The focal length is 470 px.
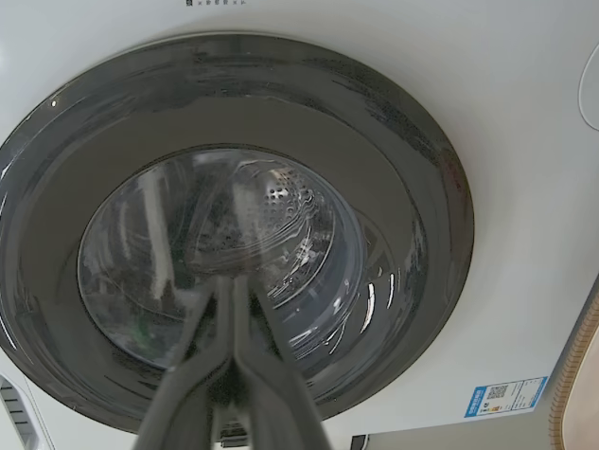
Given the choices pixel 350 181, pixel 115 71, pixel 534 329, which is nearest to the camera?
pixel 115 71

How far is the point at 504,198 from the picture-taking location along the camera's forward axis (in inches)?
21.04

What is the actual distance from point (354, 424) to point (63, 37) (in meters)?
0.611

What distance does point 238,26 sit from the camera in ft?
1.295

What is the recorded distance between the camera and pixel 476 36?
0.441 meters

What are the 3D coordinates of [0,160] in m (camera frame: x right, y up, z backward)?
(-0.260, 0.057, -0.373)

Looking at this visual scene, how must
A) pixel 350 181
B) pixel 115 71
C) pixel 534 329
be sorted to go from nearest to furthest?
pixel 115 71
pixel 350 181
pixel 534 329

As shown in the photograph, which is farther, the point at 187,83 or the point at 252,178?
the point at 252,178

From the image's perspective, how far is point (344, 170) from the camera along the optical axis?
44.7cm

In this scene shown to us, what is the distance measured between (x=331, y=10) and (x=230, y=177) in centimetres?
18.2

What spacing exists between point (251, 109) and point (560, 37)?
29.1 centimetres

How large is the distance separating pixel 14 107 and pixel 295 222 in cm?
30.5

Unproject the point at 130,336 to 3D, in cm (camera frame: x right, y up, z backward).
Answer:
(-20.3, -13.4, -52.9)

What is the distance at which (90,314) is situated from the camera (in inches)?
19.08

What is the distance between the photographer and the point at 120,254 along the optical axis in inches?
18.82

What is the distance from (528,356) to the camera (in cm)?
68.1

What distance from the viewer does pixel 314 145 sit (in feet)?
1.396

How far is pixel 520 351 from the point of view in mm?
670

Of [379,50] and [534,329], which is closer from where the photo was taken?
[379,50]

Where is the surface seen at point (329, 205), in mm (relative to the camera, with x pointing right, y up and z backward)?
(31, 20, -502)

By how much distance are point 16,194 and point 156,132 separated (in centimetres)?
13.5

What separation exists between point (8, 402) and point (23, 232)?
31.3 cm
